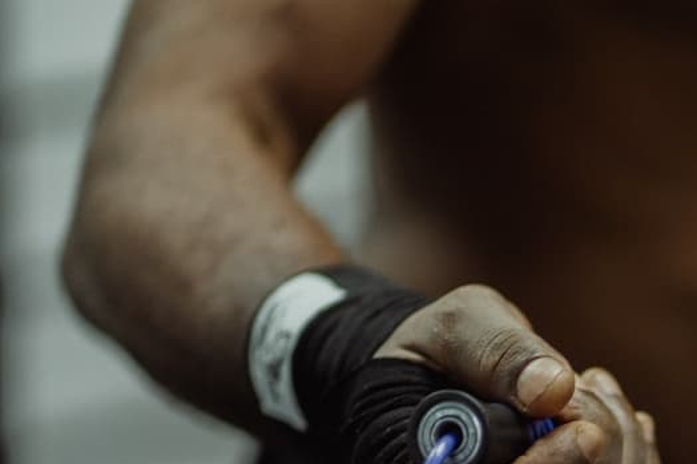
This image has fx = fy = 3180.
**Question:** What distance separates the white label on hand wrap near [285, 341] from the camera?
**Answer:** 114.2 cm

